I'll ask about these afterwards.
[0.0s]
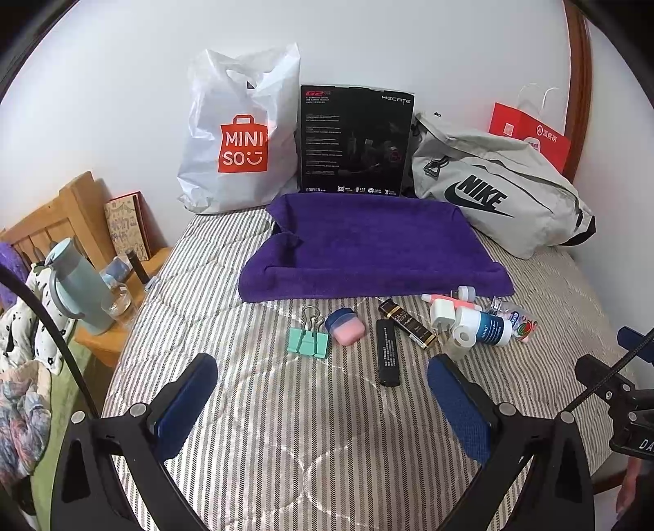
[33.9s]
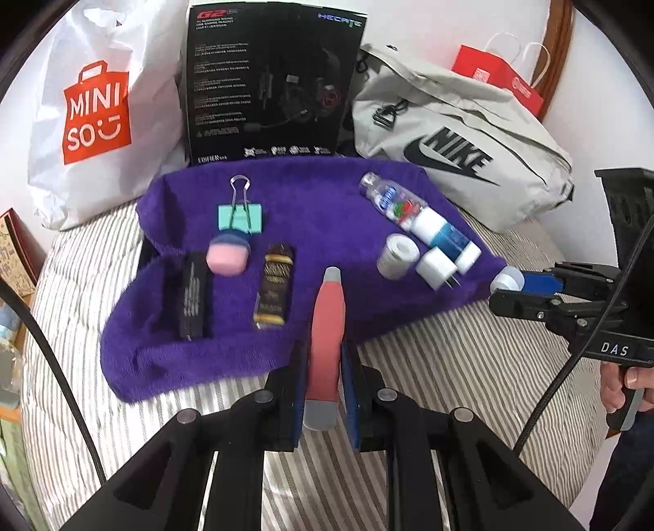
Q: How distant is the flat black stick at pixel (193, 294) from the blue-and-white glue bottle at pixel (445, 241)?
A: From the blue-and-white glue bottle at pixel (445, 241) to the flat black stick at pixel (193, 294) it is 23.4 cm.
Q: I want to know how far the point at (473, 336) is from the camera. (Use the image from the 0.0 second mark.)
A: The camera is separated from the point at (473, 336) by 23.5 cm.
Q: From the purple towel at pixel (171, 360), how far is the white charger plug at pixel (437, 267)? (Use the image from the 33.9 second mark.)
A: The direct distance between the purple towel at pixel (171, 360) and the white charger plug at pixel (437, 267) works out to 21.9 cm.
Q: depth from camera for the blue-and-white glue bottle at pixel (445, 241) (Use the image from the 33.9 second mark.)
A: The depth of the blue-and-white glue bottle at pixel (445, 241) is 23.0 cm.
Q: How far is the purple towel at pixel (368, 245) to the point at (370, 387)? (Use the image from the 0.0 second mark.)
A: In the real scene, the purple towel at pixel (368, 245) and the point at (370, 387) are separated by 22.1 cm, point to point.
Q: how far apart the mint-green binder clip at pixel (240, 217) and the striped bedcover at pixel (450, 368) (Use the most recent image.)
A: In the real scene, the mint-green binder clip at pixel (240, 217) and the striped bedcover at pixel (450, 368) are separated by 23.0 cm, point to point.
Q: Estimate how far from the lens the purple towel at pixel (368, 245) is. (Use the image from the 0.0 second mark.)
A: The z-distance from the camera to the purple towel at pixel (368, 245) is 37.9 cm.
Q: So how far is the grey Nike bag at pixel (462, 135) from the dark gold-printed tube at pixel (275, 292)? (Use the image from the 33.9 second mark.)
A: The distance separating the grey Nike bag at pixel (462, 135) and the dark gold-printed tube at pixel (275, 292) is roughly 31.2 cm.
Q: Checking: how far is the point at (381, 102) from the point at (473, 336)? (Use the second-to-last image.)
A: A string stretched from the point at (381, 102) to the point at (473, 336) would measure 40.8 cm.
